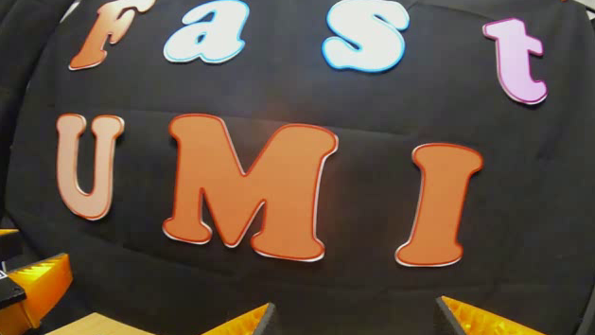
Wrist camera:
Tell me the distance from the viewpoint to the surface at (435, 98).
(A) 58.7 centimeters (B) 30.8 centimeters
A
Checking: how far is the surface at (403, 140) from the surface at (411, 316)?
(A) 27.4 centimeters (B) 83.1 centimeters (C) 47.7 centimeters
C
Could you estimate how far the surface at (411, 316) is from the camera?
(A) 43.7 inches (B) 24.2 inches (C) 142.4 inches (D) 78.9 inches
B
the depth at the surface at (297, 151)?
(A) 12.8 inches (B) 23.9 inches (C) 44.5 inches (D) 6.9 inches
B
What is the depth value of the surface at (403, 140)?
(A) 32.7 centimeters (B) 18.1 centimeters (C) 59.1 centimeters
C
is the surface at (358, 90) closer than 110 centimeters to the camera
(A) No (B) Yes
B
